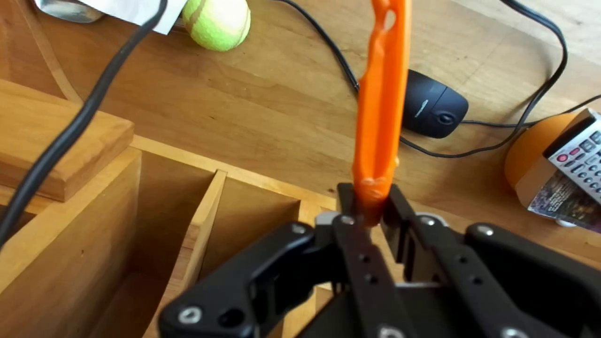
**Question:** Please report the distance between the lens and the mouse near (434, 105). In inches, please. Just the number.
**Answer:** 14.7

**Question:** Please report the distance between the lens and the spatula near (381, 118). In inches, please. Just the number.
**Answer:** 5.3

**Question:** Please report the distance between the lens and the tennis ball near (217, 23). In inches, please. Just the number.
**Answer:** 12.4

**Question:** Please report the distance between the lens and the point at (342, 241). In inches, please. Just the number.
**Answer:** 4.3

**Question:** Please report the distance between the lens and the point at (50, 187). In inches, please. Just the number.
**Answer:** 7.7

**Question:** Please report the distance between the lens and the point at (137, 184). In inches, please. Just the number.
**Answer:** 11.0

